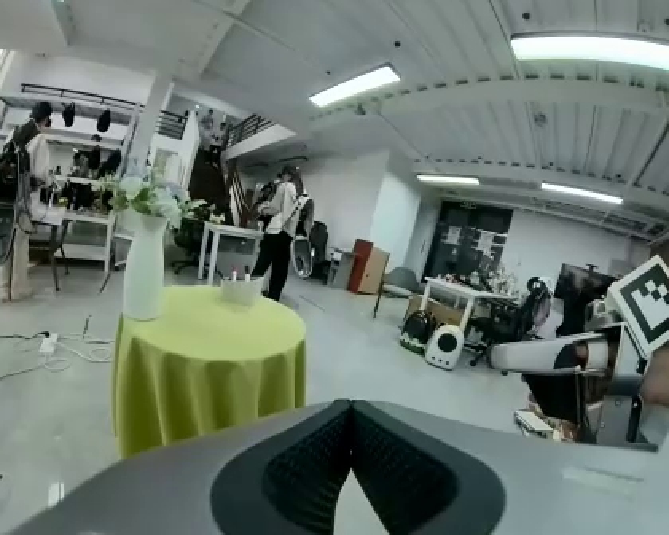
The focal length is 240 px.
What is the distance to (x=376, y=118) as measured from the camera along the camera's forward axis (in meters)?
3.33

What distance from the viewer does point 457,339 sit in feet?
6.31

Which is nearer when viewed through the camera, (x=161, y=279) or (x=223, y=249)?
(x=161, y=279)

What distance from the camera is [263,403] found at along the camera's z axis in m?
0.51

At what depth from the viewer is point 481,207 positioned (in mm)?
4453

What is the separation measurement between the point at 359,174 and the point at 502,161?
2580 millimetres

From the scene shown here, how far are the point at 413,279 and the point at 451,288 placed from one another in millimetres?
678

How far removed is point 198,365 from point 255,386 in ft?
0.42

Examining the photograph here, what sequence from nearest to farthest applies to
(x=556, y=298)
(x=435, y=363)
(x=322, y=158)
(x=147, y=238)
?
(x=147, y=238), (x=435, y=363), (x=556, y=298), (x=322, y=158)

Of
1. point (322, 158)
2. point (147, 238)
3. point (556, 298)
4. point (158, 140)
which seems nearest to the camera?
point (147, 238)

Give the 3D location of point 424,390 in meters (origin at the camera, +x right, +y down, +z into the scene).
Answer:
(0.671, 0.920, 1.588)

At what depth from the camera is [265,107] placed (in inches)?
136.35

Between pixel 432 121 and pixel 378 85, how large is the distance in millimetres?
1379

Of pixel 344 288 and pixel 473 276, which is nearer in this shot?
pixel 473 276

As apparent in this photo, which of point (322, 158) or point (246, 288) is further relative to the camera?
point (322, 158)

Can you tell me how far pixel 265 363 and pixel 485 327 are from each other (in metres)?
2.57

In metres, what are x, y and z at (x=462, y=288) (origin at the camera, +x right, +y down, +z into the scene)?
(1.318, 0.206, 2.279)

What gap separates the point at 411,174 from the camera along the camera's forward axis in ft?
15.47

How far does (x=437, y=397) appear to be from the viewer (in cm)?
151.6

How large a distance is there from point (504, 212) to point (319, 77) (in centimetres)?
407.4

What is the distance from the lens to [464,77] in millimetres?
1921

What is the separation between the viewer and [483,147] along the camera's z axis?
10.181 ft

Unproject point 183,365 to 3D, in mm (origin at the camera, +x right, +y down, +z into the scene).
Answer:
(-290, 181, 398)
